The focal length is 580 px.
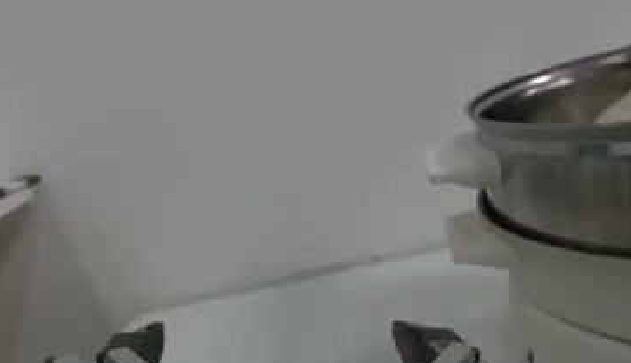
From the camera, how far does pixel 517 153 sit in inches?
14.40

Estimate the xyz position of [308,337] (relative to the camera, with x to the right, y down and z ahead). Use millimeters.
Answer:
(-9, 169, 619)

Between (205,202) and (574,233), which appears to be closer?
(574,233)

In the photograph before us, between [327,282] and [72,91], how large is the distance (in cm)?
41.8

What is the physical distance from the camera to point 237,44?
716 millimetres

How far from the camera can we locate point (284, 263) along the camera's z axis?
30.88 inches

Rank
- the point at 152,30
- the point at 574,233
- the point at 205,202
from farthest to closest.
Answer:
1. the point at 205,202
2. the point at 152,30
3. the point at 574,233

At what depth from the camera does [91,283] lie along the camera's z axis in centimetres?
78.5

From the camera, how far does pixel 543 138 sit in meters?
0.342

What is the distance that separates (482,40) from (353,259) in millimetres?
317

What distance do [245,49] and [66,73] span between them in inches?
9.31

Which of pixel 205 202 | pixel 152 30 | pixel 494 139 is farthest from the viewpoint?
pixel 205 202

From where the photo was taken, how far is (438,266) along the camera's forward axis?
2.372ft

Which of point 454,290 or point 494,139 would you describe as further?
point 454,290

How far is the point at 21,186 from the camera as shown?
701 mm

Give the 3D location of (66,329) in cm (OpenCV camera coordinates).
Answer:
(-36.6, 21.8, 80.0)

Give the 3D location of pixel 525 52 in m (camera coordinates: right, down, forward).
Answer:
(0.248, -0.153, 0.726)

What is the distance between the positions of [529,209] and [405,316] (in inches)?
10.79

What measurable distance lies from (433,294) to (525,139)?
1.088 ft

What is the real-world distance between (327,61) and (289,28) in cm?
6.2

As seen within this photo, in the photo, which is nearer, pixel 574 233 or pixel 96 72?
pixel 574 233

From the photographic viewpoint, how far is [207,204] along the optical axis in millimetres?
762

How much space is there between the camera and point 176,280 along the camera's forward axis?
78.7 cm
